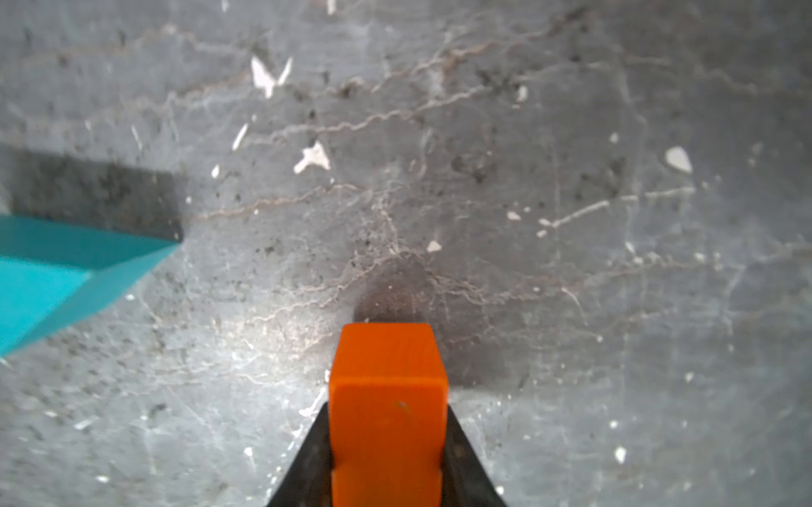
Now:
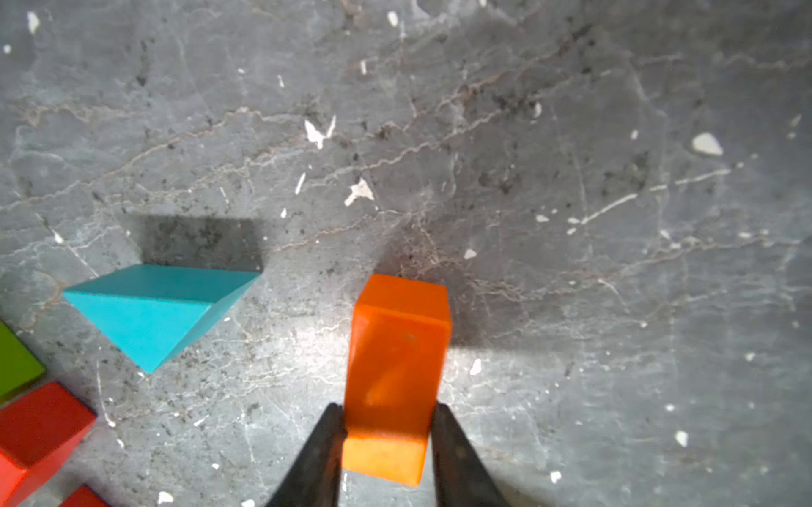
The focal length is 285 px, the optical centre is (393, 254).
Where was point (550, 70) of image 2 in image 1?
[540, 51]
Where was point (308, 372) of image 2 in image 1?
[232, 369]
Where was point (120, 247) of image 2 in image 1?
out of view
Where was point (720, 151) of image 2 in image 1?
[689, 168]
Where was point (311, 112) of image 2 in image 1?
[261, 48]
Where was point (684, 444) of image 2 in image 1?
[622, 460]
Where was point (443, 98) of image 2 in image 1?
[422, 61]
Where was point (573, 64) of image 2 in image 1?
[563, 48]
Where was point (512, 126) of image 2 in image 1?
[493, 108]
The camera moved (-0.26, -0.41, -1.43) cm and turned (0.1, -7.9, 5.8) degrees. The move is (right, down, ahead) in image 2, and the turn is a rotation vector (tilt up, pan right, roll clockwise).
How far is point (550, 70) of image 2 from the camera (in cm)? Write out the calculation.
Same point in image 1: (540, 51)
Lens distortion: small, but non-square pixels can throw off triangulation
Depth by eye ~ 8.8 cm
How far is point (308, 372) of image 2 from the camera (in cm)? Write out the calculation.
Same point in image 1: (232, 369)
Lens distortion: small
Corrected for the turn = (232, 369) rotated by (-0.1, 7.9, -5.8) degrees = (292, 375)
Shift in x = 292 - 308 = -16 px
Pixels from centre = 292 - 393 = -101 px
Depth = (focal length * move right - pixels from centre * move ahead) / shift = (285 * (-0.26) - (-101) * (-1.43)) / (-16) = (-74.1 - 144.43) / (-16) = -218.53 / (-16) = 13.7 cm
